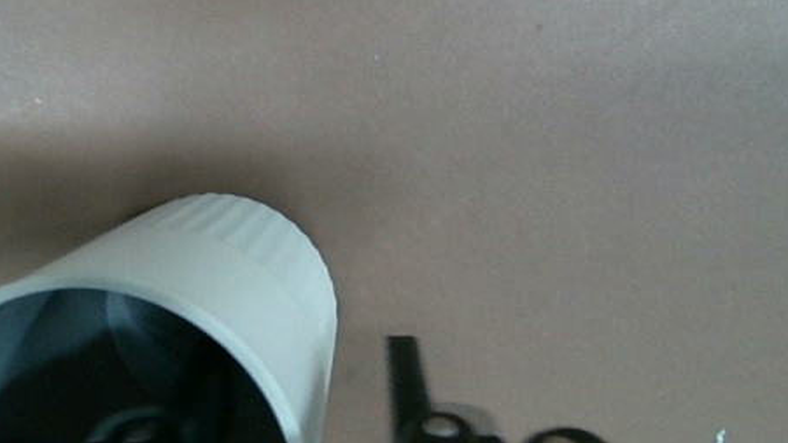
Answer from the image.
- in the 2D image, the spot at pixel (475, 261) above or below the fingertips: above
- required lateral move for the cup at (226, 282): left
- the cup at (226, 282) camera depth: 141 millimeters
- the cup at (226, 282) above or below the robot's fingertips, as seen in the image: above
